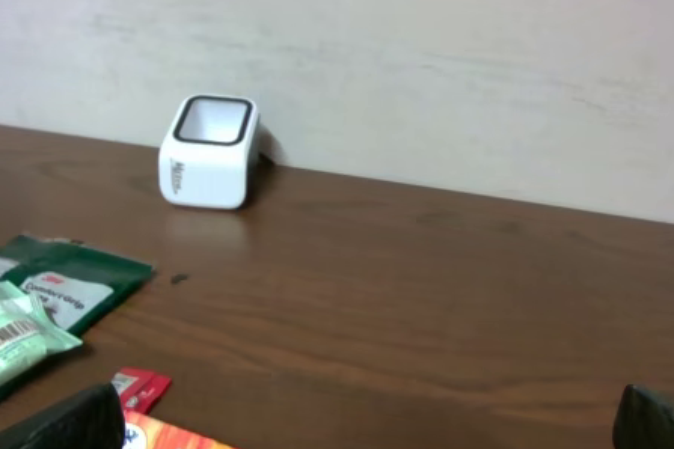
If the camera pans left, does the small white scanner at column 208, row 148 leave the frame later or earlier than whatever is at the centre right now?
later

If the small white scanner at column 208, row 148 were pulled directly toward the barcode at column 21, row 327, would it move to the left or right in the image?
left

Which way should the barcode at column 21, row 327 slide to get closer to the centre of the photo, right or left?
right

